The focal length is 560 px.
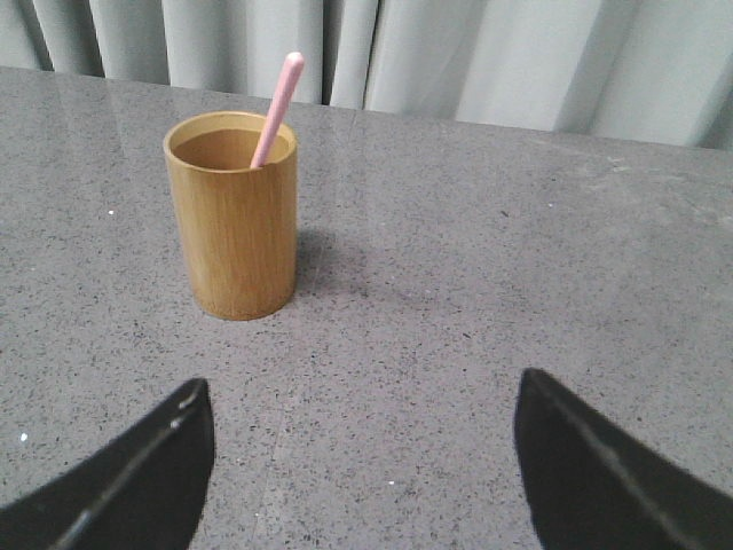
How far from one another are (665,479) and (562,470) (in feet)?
0.066

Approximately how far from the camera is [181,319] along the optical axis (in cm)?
41.1

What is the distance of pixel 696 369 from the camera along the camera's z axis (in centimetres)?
41.5

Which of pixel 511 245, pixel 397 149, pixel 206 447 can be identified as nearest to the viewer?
pixel 206 447

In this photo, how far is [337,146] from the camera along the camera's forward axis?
626mm

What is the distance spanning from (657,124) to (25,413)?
714 millimetres

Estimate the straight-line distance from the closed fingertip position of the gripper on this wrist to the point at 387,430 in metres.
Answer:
0.250

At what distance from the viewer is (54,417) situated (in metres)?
0.343

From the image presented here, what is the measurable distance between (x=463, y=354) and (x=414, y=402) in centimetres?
5.8

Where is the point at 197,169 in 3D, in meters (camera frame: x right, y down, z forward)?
(-0.097, -0.054, 0.331)

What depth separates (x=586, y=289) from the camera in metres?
0.473

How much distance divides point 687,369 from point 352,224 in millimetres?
290

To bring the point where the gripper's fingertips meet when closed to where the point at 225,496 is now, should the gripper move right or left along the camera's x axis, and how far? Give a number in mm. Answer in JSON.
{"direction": "left", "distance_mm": 79}

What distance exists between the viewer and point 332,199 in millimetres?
546

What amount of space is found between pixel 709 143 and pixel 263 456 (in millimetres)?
665

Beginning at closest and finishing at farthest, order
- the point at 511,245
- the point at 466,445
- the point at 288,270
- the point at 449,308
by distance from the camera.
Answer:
the point at 466,445 < the point at 288,270 < the point at 449,308 < the point at 511,245

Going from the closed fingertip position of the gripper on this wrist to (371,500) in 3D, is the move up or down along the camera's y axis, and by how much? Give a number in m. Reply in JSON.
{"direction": "down", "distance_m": 0.102}

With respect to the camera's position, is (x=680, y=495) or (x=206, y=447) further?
(x=206, y=447)

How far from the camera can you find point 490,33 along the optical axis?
664 mm

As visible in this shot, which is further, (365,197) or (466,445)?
(365,197)

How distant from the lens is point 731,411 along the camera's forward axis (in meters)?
0.388

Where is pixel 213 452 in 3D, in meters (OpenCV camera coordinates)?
(-0.029, 0.037, 0.110)

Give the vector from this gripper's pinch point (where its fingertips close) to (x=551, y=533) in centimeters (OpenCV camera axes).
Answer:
(3.0, 1.5, -1.9)

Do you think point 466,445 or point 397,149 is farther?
point 397,149

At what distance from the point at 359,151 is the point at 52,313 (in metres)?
0.343

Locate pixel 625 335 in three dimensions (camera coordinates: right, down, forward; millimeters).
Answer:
(202, 56, 436)

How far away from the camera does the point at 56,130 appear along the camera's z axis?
0.599 metres
